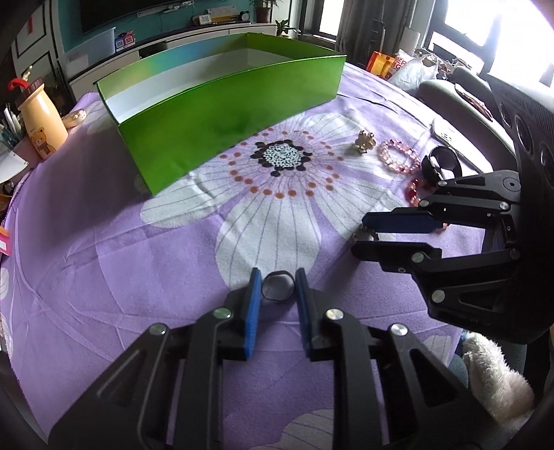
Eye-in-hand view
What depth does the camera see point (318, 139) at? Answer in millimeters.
208 mm
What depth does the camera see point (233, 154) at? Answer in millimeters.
187 mm
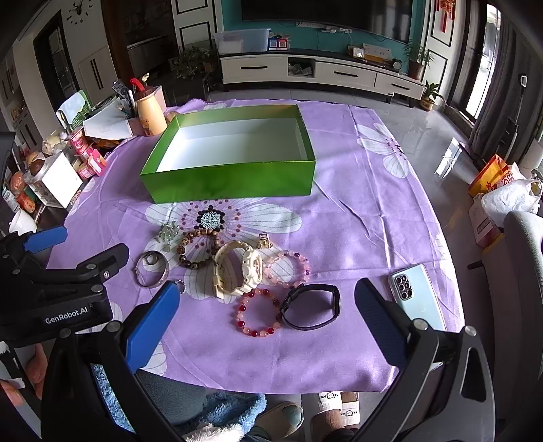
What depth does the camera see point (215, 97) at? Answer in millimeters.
1640 mm
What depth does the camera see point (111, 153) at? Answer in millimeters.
460 mm
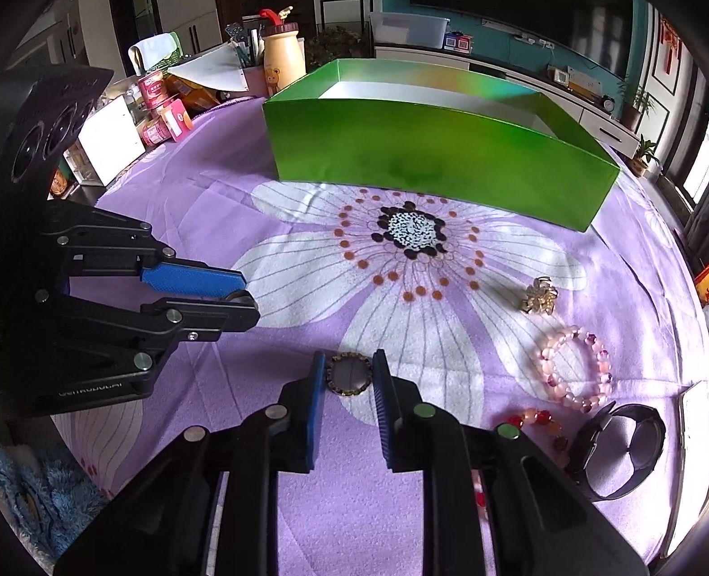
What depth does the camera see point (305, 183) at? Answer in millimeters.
215 mm
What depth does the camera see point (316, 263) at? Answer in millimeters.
166 mm
